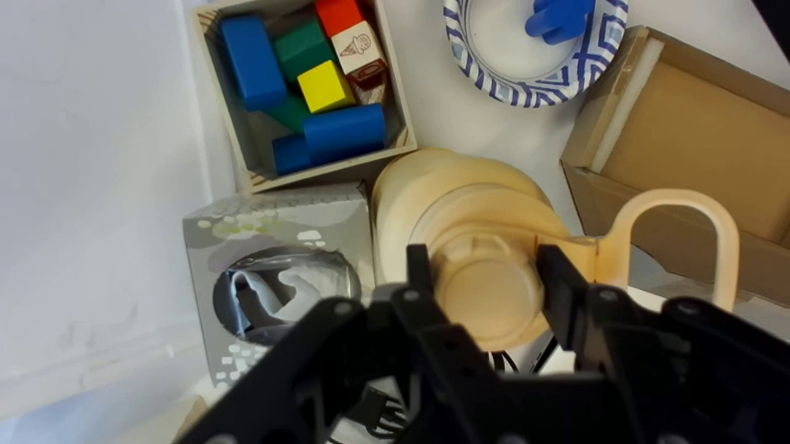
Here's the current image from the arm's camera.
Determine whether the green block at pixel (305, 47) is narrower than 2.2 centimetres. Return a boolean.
False
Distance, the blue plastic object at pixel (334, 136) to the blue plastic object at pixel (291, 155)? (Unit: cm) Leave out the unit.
5.1
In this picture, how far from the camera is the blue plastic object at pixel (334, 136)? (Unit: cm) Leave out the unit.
34.6
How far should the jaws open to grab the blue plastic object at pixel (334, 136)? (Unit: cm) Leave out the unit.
3.6
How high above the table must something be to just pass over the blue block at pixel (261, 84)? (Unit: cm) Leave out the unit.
6.6
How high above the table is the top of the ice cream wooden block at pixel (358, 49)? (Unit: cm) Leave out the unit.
6.2
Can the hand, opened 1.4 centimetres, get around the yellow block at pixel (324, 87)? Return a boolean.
False
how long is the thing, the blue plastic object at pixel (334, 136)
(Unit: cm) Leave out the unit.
6.0
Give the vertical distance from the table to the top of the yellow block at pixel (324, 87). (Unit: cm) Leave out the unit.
5.9
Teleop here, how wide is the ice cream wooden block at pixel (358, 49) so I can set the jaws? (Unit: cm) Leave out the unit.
3.3
